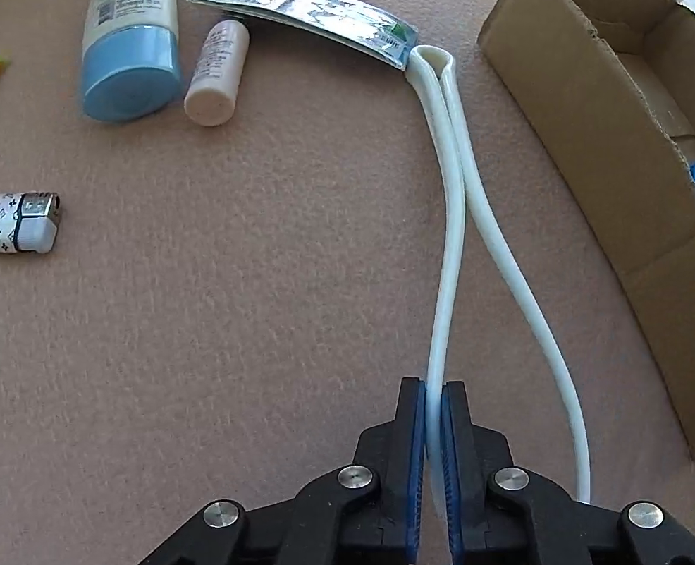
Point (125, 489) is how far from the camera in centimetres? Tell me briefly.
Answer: Looks like 12 centimeters.
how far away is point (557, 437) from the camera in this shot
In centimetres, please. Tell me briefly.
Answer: Approximately 14 centimeters.
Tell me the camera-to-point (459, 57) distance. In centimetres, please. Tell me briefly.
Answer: 20 centimeters, roughly.
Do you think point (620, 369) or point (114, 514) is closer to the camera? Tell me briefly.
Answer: Point (114, 514).
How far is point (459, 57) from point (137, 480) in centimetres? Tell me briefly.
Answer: Around 24 centimeters, point to point.
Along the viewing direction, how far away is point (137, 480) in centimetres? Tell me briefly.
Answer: About 12 centimeters.
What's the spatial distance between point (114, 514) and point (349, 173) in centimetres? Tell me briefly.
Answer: Straight line: 15 centimeters.
